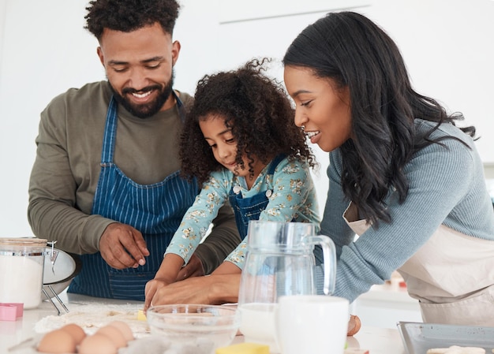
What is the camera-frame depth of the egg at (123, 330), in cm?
72.6
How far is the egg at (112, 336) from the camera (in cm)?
69.3
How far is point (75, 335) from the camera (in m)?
0.697
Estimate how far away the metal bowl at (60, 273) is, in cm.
132.4
